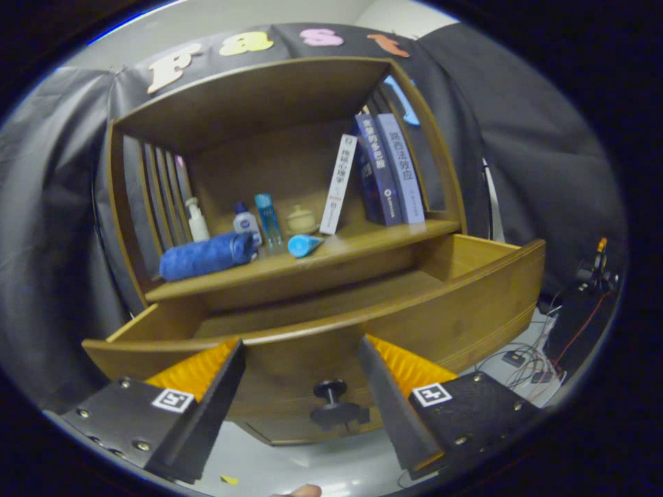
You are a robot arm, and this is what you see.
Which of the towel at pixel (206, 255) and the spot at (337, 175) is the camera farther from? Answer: Farther: the spot at (337, 175)
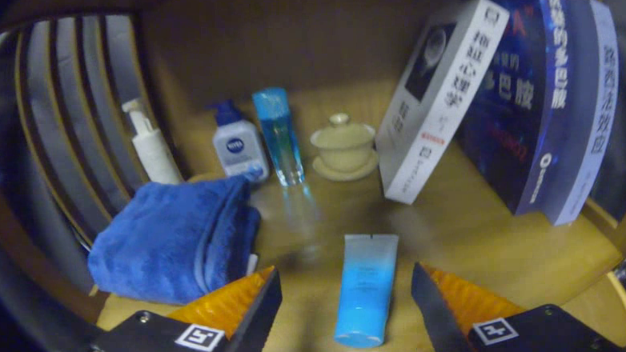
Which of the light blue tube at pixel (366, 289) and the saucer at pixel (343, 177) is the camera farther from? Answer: Farther: the saucer
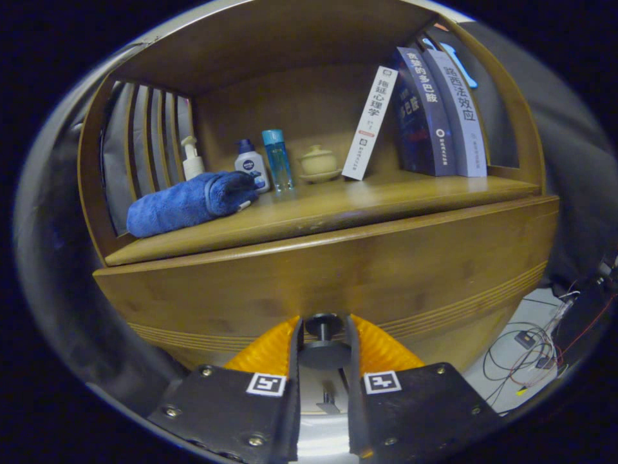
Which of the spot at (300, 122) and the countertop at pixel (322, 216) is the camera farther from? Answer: Farther: the spot at (300, 122)
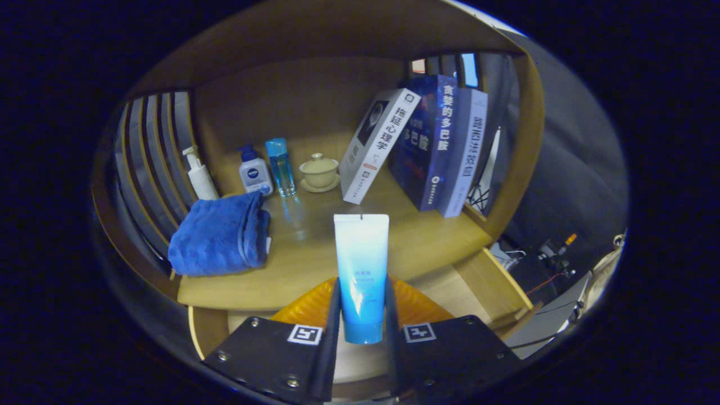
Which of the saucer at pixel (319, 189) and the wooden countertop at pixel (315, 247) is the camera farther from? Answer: Farther: the saucer
